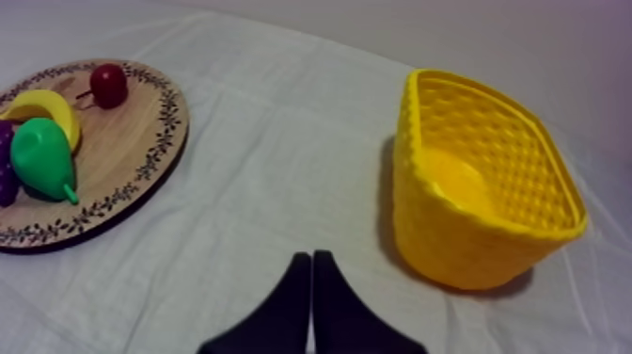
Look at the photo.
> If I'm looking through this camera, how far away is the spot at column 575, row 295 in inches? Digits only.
12.9
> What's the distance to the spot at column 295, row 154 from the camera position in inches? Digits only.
14.9
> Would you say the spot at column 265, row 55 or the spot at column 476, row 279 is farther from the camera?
spot at column 265, row 55
